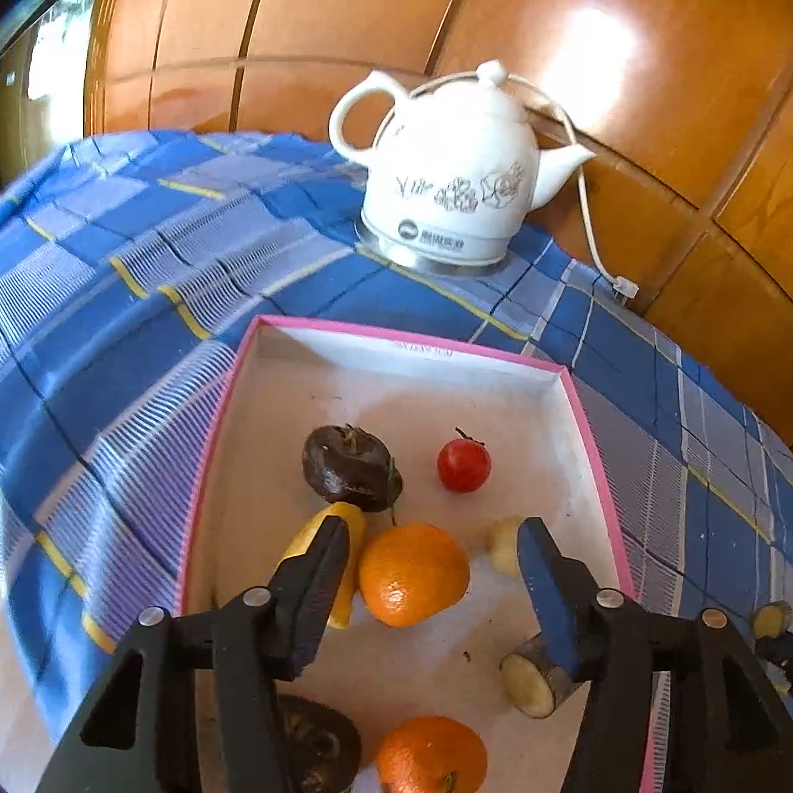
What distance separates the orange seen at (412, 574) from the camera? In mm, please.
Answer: Around 118 millimetres.
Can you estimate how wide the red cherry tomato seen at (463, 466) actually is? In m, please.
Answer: Looks like 0.026 metres.
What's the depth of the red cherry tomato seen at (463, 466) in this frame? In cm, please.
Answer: It's roughly 17.2 centimetres from the lens.
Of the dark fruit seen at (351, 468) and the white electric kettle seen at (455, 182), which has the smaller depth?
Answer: The dark fruit is in front.
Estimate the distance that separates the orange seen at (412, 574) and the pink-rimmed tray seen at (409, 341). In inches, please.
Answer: ~5.0 inches
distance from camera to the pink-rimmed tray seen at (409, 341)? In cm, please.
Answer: Somewhere near 20.0 centimetres.
